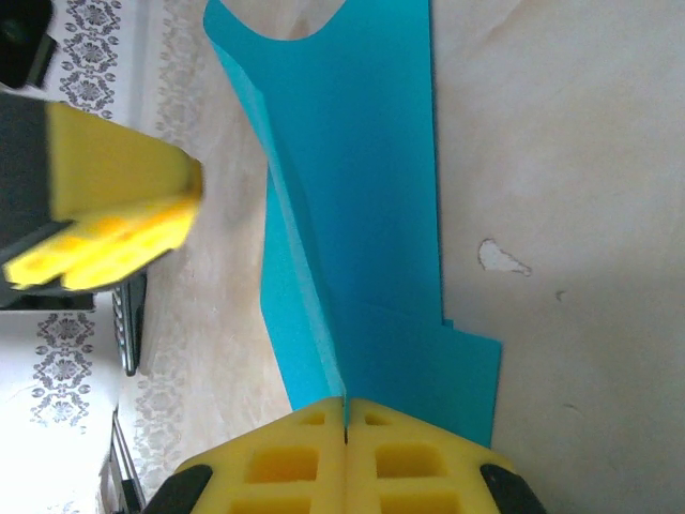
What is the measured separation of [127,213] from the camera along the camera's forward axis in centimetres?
12.5

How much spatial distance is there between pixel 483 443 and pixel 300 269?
0.266 feet

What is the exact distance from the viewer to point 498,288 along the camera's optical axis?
0.257 feet

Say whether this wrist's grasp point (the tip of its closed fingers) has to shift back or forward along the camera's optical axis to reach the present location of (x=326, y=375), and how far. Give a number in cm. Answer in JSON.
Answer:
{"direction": "forward", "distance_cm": 3.2}

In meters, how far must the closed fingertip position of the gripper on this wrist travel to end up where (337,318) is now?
0.03

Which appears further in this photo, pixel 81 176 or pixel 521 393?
pixel 81 176

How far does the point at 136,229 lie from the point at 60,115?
0.127 ft

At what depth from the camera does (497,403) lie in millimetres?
77

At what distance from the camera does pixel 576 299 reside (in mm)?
66

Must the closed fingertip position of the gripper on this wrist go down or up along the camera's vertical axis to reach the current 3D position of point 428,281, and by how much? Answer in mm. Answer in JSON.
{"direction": "up", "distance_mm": 31}

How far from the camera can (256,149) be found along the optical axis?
19.1 centimetres

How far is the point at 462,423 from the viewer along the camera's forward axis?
0.08 meters

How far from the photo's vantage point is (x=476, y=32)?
0.285 ft

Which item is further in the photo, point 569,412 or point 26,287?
point 26,287

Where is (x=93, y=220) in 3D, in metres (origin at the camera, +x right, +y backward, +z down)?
(-0.071, -0.119, -0.012)

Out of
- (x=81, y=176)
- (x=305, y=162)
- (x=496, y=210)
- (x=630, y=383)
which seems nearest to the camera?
(x=630, y=383)

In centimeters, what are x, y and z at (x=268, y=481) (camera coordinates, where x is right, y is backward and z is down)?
(-1.3, -7.1, 3.7)

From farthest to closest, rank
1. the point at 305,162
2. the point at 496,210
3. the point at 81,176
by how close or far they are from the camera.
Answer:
1. the point at 305,162
2. the point at 81,176
3. the point at 496,210

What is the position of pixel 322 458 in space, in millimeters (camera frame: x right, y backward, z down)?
(-3, -66, 31)

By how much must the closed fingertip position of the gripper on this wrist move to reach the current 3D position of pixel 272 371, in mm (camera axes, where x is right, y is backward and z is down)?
(-27, -67, 6)

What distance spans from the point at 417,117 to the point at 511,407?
6.5 centimetres

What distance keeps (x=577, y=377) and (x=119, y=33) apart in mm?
798

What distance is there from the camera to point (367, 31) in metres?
0.12

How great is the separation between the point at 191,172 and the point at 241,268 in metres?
0.07

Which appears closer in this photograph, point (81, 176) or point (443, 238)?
point (443, 238)

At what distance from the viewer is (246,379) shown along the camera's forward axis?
0.597 feet

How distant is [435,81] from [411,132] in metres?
0.01
